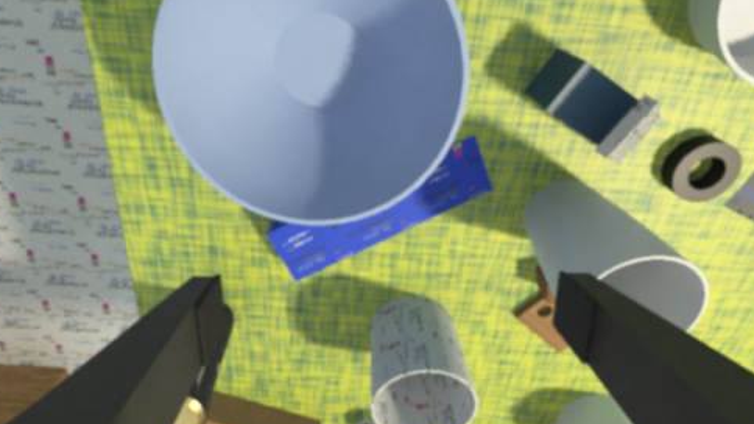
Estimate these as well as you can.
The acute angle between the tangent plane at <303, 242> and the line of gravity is 81°.
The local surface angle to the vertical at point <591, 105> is 90°.
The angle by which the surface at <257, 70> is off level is 48°.
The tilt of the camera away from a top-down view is 28°.
